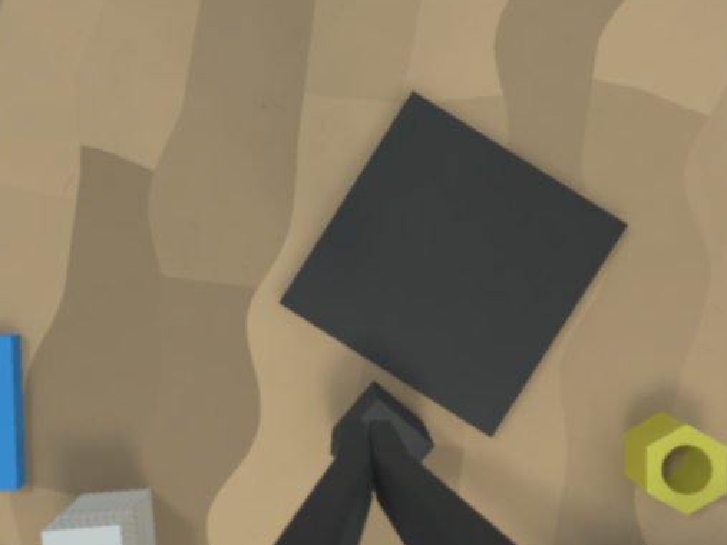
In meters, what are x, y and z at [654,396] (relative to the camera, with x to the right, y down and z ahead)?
(0.127, 0.054, 0.233)

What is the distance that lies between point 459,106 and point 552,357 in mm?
118

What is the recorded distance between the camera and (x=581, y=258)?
22.4cm

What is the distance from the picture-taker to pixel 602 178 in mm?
229

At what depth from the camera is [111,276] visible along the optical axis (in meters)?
0.222

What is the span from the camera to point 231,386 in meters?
0.226

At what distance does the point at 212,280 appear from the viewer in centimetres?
22.4

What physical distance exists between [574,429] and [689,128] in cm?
14.1

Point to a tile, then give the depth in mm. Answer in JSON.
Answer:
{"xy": [452, 264], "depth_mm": 222}

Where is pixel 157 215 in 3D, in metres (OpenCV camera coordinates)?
(-0.093, -0.026, 0.222)

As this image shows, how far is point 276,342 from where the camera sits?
0.742 feet

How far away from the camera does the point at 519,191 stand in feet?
0.730

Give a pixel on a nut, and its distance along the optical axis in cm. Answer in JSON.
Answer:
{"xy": [693, 472], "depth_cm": 22.7}

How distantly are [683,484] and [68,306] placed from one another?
27.8cm

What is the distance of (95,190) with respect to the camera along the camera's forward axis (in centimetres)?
22.1

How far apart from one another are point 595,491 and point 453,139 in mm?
167
